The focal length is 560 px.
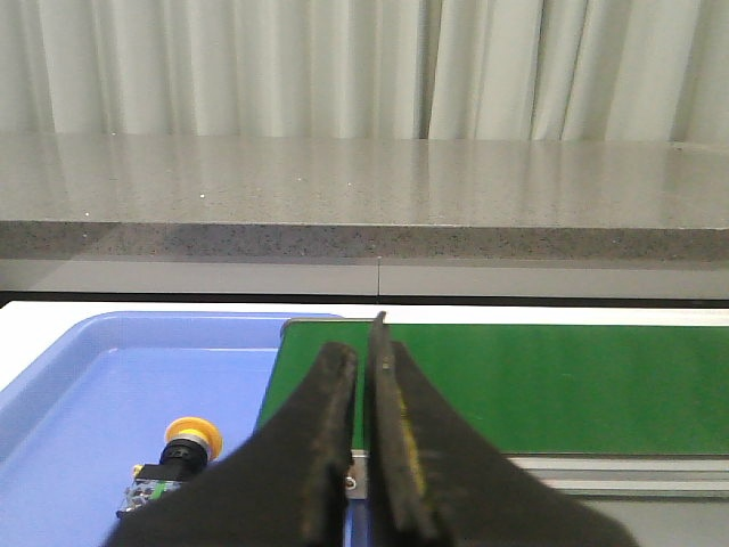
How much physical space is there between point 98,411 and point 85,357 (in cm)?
7.5

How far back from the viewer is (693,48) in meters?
1.132

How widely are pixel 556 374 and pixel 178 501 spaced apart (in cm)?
34.7

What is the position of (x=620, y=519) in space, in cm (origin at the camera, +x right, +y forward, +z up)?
(14.3, 31.5, -15.2)

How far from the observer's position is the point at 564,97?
44.59 inches

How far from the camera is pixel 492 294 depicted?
24.71 inches

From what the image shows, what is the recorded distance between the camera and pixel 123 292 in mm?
625

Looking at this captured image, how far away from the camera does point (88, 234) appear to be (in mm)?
600

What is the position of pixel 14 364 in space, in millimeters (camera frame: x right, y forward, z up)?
(-311, 498, -102)

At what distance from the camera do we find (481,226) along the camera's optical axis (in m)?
0.601

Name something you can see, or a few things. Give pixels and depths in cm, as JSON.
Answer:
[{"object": "button", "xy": [180, 451], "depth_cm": 35.1}, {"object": "green belt", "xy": [546, 383], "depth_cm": 36.1}, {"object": "blue tray", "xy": [81, 388], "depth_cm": 46.5}]

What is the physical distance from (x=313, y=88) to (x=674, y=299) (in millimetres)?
786

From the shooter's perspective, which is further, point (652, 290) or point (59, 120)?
point (59, 120)

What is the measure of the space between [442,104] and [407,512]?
3.749ft

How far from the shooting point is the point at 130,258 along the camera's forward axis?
61.0cm

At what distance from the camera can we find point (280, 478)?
0.219 ft

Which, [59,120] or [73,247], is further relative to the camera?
[59,120]

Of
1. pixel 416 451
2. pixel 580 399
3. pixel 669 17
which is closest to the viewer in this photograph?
pixel 416 451
